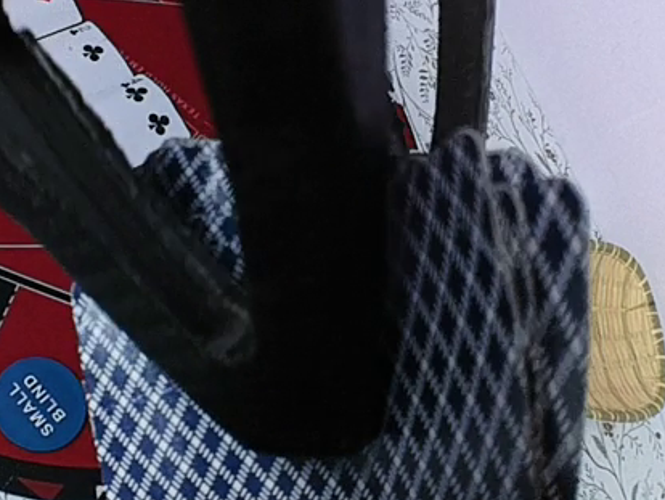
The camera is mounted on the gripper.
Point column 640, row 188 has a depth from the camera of 49.6 cm.
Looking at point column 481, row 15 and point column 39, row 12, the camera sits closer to point column 481, row 15.
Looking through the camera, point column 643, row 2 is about 45.7 cm away.
